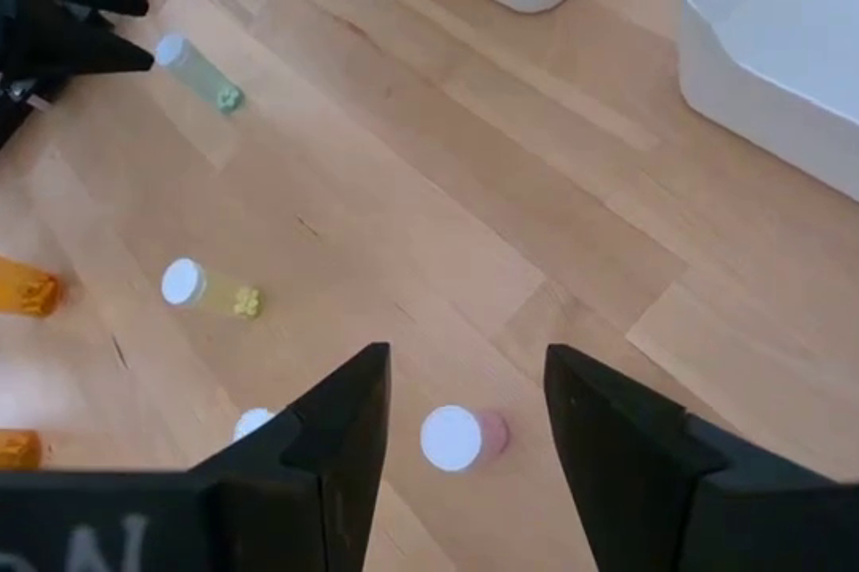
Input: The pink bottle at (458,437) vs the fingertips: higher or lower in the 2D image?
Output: lower
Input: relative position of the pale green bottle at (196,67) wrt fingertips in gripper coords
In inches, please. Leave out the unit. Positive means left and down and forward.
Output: (6.4, -2.8, 11.5)
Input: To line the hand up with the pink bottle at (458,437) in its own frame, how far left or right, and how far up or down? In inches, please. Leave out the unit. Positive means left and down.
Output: (-0.3, 3.0)
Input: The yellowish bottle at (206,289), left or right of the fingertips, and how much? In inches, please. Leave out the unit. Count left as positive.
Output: 5.1
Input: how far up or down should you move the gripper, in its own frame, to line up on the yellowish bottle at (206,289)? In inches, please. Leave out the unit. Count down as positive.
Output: 1.9
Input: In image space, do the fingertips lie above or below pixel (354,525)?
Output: above
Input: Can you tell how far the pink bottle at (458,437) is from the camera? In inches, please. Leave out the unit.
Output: 8.2
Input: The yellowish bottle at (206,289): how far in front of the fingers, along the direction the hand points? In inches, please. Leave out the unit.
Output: 6.8
